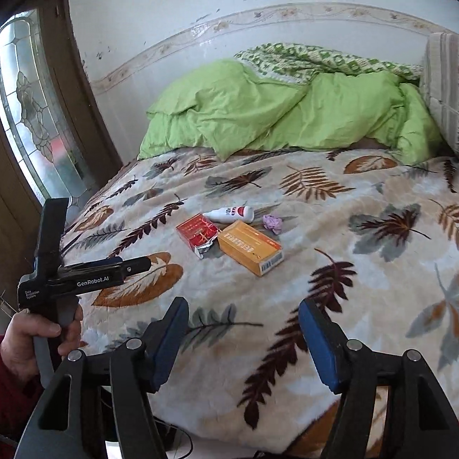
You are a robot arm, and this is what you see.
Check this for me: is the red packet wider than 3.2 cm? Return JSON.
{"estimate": true}
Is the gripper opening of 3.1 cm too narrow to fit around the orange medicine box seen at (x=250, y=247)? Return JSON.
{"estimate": true}
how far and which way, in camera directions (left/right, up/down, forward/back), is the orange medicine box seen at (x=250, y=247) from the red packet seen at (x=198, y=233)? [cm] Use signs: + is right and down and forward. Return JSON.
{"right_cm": 8.5, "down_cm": 2.3, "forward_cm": -6.8}
